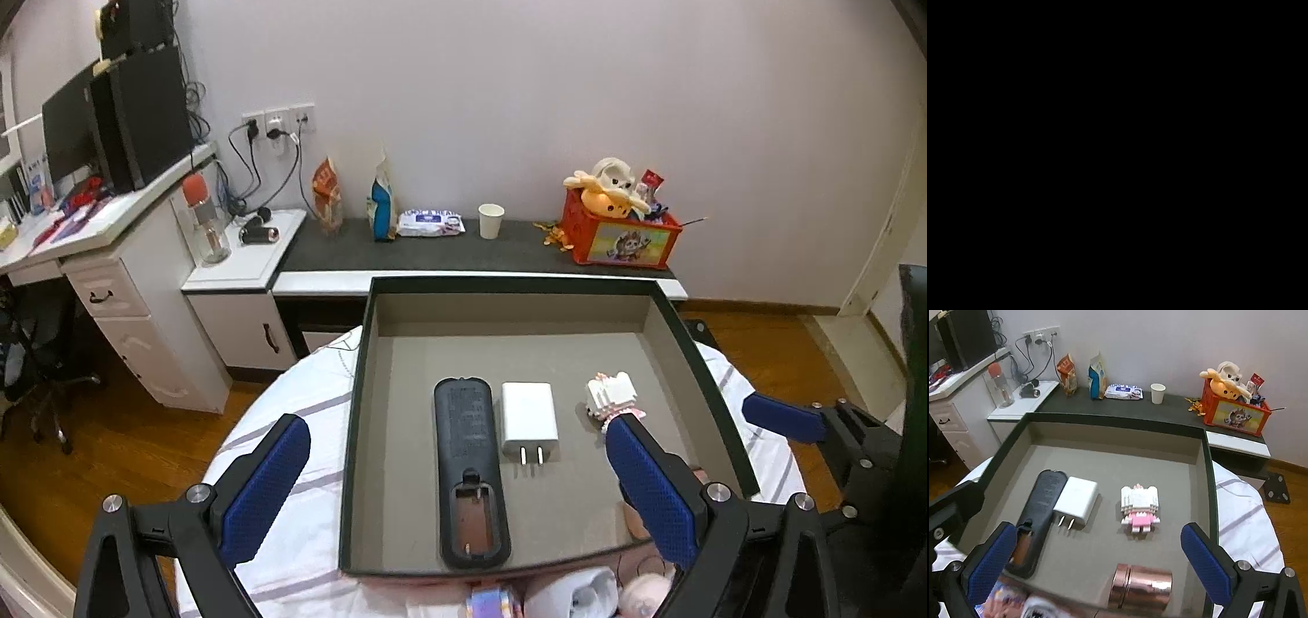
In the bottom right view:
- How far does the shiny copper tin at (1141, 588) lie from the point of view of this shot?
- 14.1 centimetres
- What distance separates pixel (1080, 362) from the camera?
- 98.3 centimetres
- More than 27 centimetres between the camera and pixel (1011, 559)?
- nope
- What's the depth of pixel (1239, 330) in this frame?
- 64.9 centimetres
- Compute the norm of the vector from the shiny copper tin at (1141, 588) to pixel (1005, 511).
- 20.5 centimetres
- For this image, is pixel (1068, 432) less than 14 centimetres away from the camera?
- nope
